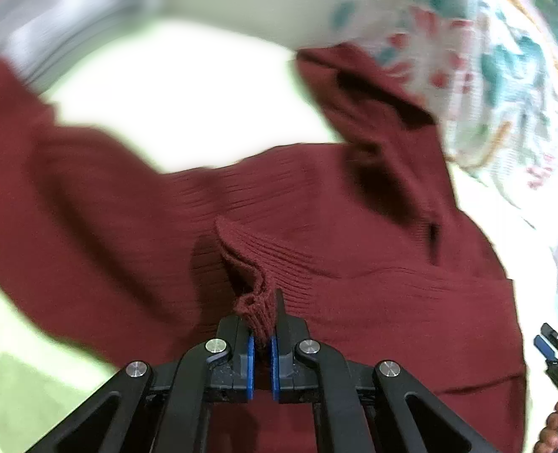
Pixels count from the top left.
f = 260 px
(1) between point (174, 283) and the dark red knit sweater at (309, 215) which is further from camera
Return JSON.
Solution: {"result": "dark red knit sweater at (309, 215)"}
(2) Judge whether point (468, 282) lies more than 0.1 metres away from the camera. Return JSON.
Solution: {"result": true}
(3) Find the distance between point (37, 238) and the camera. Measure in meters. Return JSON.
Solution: {"result_m": 0.099}
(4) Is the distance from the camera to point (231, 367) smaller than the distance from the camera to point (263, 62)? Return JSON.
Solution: {"result": true}
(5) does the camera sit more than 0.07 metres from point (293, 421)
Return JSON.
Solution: {"result": true}
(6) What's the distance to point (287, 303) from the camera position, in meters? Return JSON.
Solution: {"result_m": 0.149}
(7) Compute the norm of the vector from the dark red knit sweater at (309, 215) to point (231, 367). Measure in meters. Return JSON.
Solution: {"result_m": 0.131}
